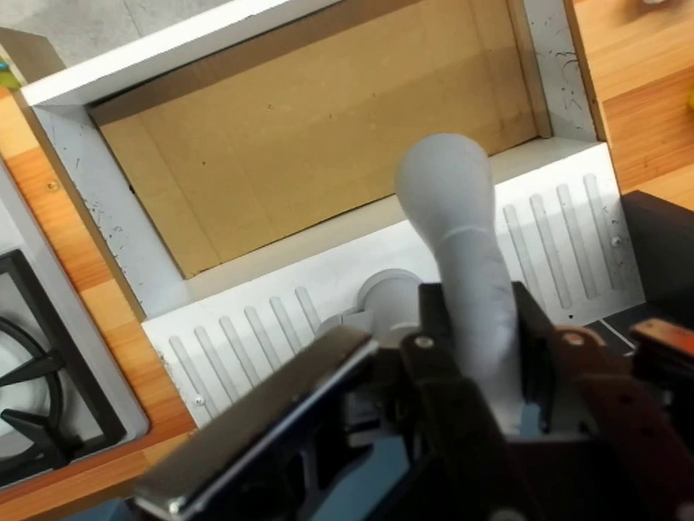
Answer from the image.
- grey spout pixel: (466, 265)
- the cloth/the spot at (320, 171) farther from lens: Not in the image.
- range to the spot at (667, 117): 31.9 centimeters.
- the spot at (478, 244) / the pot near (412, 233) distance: No pot visible.
